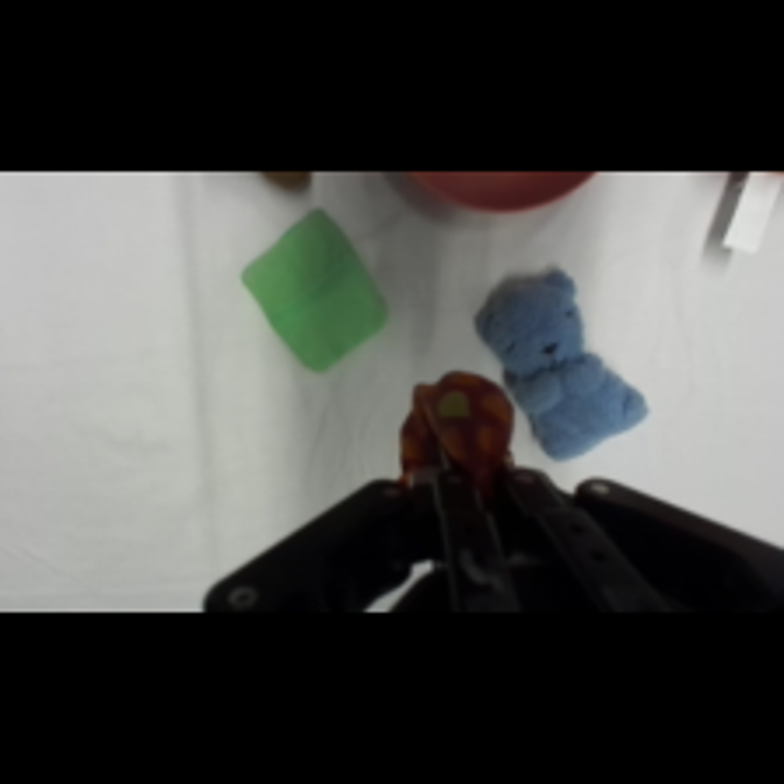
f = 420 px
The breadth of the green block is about 8 cm.
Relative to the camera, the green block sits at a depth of 30 cm.
